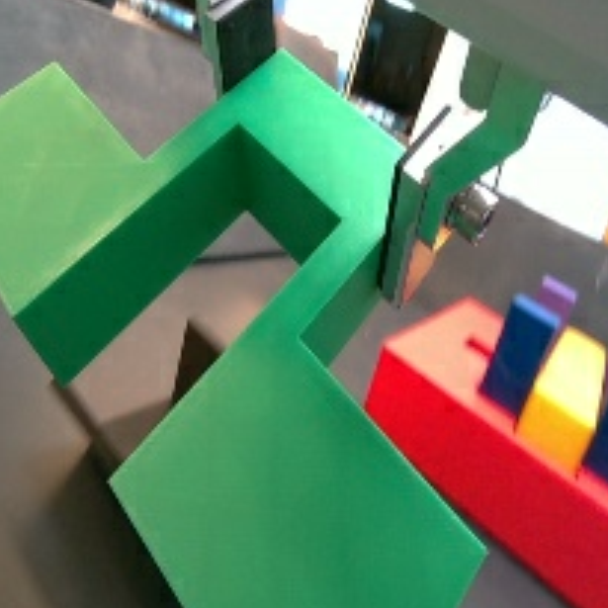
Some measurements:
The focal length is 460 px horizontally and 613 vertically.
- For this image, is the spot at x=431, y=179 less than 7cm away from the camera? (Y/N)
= N
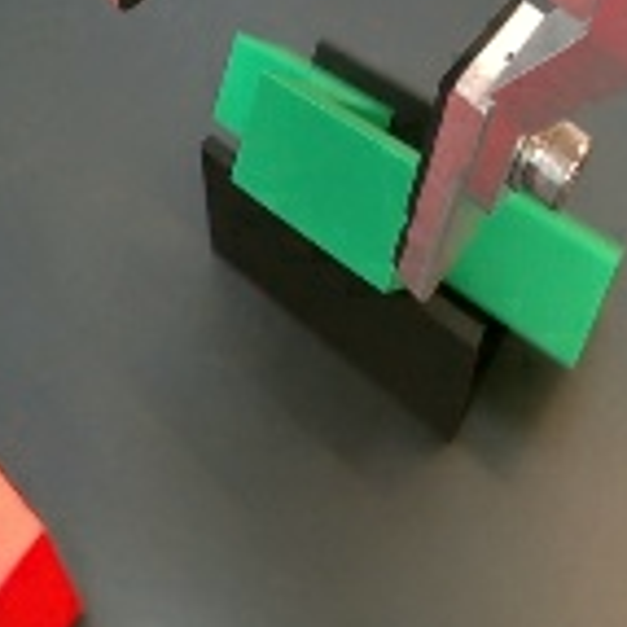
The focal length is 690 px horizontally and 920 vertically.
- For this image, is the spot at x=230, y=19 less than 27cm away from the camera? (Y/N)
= N
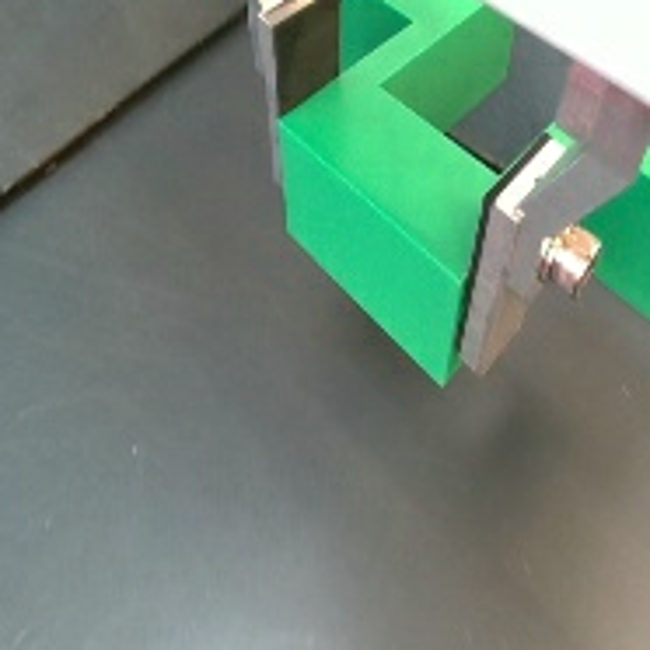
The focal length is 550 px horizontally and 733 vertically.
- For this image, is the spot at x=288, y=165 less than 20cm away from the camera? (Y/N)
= Y
